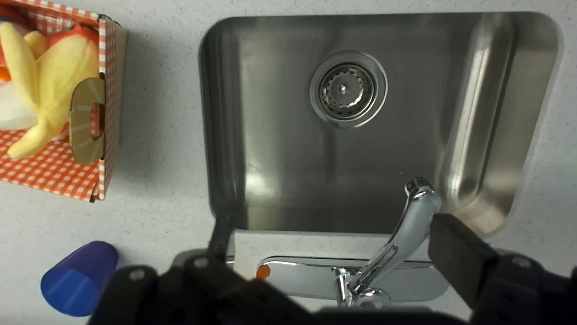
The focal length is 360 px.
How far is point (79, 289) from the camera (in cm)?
45.7
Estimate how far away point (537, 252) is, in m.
0.47
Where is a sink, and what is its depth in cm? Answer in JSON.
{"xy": [284, 164], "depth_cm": 61.8}
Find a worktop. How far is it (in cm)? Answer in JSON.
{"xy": [165, 208], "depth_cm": 49.2}
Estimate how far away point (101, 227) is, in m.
0.51
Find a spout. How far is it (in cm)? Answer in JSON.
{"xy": [410, 221], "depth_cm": 30.8}
